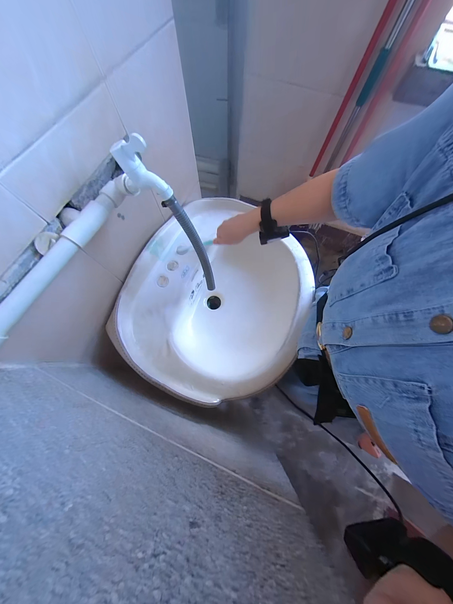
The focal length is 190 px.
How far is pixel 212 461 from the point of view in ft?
0.950

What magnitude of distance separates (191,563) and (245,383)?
31.1cm

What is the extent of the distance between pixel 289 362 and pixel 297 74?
1061mm

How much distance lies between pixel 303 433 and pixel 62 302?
4.241 feet

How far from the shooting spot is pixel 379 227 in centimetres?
23.9

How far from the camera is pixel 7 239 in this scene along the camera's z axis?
0.243m

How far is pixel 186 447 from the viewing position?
0.298m

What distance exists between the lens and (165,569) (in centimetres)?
13.0

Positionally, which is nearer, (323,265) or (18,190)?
(18,190)

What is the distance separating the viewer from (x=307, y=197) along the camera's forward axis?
0.368 metres

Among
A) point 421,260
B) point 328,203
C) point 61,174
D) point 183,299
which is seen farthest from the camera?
point 183,299

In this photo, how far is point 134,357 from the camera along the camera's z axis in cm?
42.3

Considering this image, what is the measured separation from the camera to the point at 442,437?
0.474 feet

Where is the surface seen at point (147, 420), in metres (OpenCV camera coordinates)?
(-0.134, 0.202, 0.327)

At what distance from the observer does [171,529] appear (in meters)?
0.159

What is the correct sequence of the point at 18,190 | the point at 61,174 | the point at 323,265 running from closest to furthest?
the point at 18,190
the point at 61,174
the point at 323,265

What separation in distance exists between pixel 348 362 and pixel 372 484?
1.314 meters

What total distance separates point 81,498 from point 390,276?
1.059 feet

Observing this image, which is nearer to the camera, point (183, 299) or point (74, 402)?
point (74, 402)

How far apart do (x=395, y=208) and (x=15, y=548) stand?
1.315ft

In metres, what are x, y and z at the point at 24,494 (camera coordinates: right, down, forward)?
(-0.143, 0.136, 0.136)

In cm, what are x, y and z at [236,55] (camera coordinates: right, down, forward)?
(3.5, -87.2, 68.2)

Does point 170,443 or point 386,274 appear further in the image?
point 170,443
